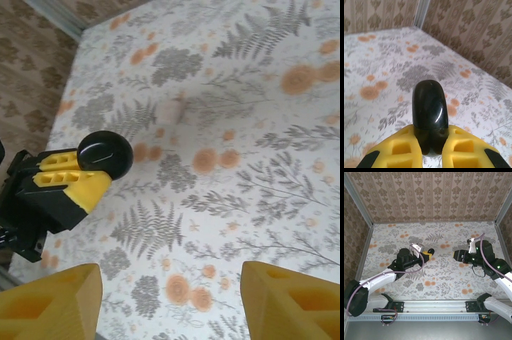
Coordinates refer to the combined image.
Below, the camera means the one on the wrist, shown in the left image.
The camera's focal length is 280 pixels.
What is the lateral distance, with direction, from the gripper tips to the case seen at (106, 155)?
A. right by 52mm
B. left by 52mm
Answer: B. left by 52mm
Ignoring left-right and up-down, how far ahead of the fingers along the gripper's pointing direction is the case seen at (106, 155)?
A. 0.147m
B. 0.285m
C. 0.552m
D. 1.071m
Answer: A. 0.147m
